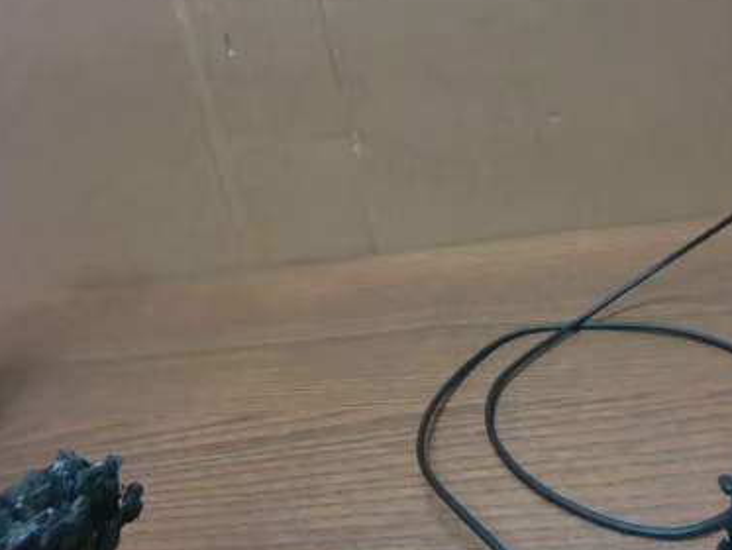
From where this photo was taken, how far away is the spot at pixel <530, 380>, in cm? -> 41.7 centimetres
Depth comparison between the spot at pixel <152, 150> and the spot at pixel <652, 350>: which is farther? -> the spot at pixel <152, 150>
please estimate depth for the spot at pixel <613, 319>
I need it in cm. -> 45.7 centimetres
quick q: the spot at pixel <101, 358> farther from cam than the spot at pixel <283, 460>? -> yes
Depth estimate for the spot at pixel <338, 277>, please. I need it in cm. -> 63.4 centimetres
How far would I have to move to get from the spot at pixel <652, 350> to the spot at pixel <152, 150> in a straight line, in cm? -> 52.4 centimetres
